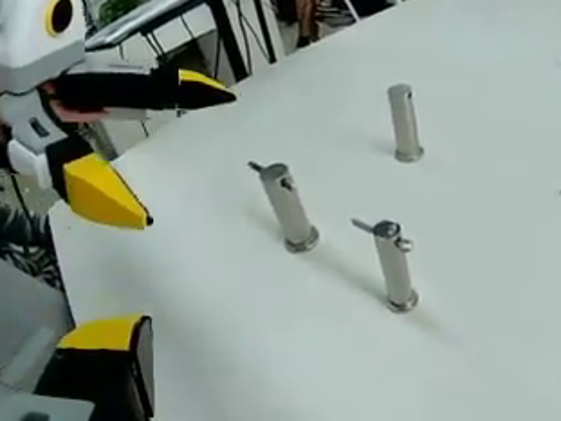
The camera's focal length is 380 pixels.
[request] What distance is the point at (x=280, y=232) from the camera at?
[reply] approx. 29.5 cm
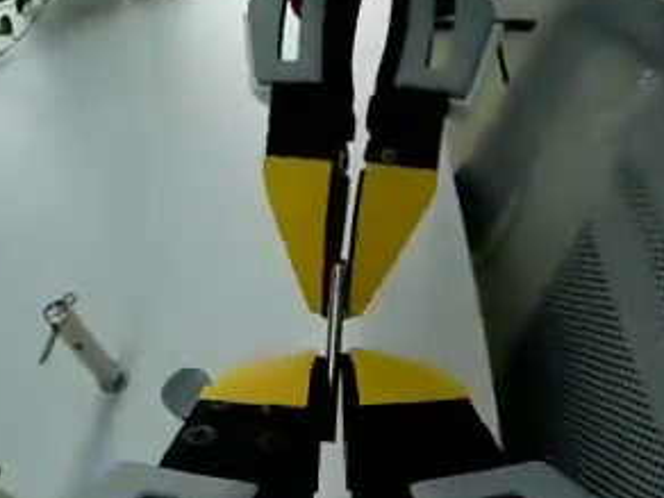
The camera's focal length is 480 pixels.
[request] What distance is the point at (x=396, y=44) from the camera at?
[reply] approx. 12.9 cm
